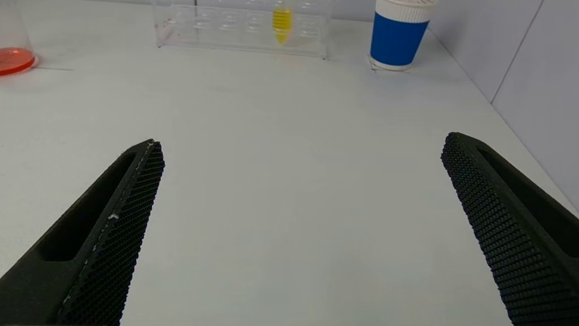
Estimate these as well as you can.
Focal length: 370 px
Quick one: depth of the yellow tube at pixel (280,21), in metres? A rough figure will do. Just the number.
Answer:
0.50
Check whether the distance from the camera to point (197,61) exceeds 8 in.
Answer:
Yes
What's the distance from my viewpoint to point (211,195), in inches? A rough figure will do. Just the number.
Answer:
12
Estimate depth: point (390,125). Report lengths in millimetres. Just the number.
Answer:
400
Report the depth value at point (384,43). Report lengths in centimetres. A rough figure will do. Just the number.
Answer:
48
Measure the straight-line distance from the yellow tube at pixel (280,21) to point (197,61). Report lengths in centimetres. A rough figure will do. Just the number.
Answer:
12
